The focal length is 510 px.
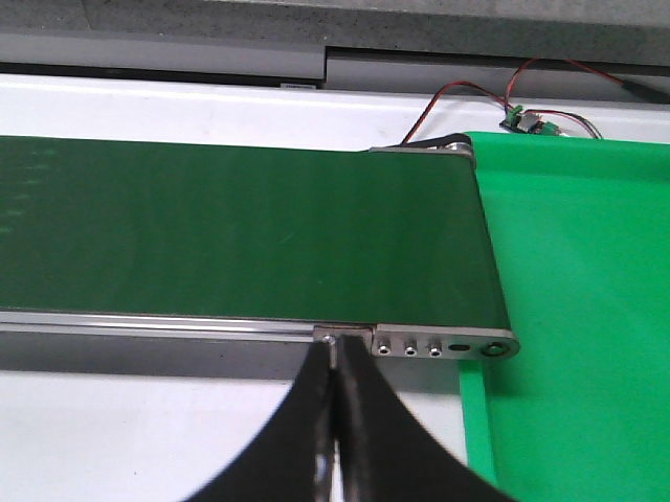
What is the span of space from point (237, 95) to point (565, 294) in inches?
14.28

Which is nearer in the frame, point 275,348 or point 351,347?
point 351,347

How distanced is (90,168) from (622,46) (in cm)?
47.7

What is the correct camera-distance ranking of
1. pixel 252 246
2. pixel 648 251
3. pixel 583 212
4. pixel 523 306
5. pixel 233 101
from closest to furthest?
pixel 252 246, pixel 523 306, pixel 648 251, pixel 583 212, pixel 233 101

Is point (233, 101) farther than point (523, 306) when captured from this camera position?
Yes

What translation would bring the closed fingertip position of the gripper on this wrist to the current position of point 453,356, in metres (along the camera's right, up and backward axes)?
(0.066, -0.035, -0.177)

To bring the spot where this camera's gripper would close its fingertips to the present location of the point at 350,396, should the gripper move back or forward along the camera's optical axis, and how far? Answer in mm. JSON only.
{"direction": "back", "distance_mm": 29}

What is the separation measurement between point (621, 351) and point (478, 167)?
0.625 ft

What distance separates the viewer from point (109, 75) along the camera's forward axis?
551 mm

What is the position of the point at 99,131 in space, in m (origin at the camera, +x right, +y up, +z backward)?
(-0.218, 0.101, -0.489)

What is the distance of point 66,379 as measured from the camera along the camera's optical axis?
332 millimetres

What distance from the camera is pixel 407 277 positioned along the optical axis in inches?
12.10

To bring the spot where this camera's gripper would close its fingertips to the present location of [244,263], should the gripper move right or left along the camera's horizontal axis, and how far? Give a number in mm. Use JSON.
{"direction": "left", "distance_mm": 56}

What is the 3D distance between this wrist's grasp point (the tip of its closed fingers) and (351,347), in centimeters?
1.3

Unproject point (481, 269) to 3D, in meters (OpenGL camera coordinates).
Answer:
(0.090, -0.018, -0.312)

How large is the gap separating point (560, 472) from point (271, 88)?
1.410ft

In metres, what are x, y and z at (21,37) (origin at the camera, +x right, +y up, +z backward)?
(-0.305, 0.198, -0.510)

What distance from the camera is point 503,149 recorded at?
452 millimetres

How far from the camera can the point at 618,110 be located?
537 mm

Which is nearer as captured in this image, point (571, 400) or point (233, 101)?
point (571, 400)

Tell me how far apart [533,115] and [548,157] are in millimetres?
73

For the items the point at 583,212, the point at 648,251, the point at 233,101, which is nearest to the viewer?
the point at 648,251

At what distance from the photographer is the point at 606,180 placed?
0.46 metres

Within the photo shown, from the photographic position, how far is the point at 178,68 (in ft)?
1.78

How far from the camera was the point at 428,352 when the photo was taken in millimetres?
289

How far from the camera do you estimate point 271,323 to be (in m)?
0.29

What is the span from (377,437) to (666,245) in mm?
429
